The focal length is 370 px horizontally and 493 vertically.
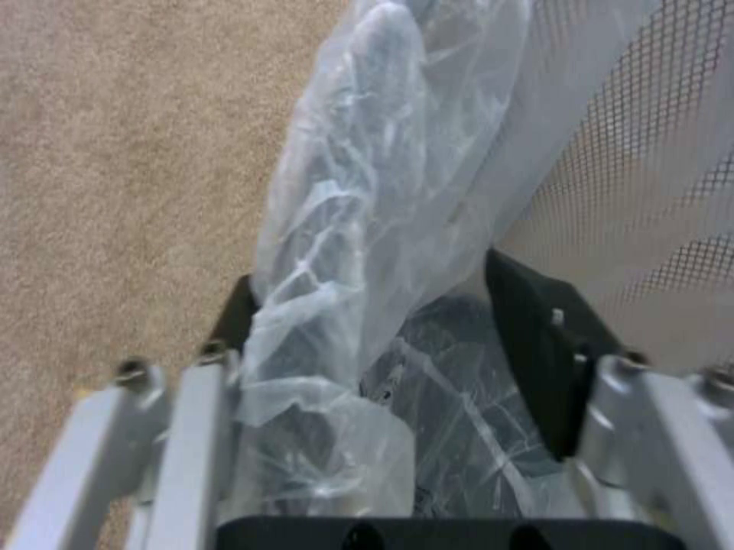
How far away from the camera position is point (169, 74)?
0.360 meters

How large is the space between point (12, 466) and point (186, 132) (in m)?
0.238

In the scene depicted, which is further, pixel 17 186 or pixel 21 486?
pixel 17 186

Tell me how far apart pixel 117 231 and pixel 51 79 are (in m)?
0.145

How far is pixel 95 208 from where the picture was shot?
1.052 ft

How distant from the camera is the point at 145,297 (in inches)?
12.03

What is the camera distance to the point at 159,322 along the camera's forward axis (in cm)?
30.1

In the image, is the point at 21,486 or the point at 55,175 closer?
the point at 21,486

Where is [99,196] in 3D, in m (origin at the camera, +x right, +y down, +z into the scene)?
(-0.239, -0.053, 0.324)

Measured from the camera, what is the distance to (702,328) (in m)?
0.181

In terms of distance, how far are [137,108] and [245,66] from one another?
105 millimetres

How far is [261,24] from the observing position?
1.253 feet

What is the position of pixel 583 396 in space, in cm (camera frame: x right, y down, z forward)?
(5.0, 2.1, 8.6)

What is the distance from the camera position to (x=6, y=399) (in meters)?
0.280

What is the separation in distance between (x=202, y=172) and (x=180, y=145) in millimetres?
31

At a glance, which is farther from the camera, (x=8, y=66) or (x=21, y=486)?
(x=8, y=66)

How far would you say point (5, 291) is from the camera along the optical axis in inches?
11.81

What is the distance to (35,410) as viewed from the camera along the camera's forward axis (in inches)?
11.00

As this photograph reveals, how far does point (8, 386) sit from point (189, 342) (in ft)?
0.447

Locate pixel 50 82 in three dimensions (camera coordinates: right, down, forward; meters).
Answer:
(-0.305, -0.139, 0.350)
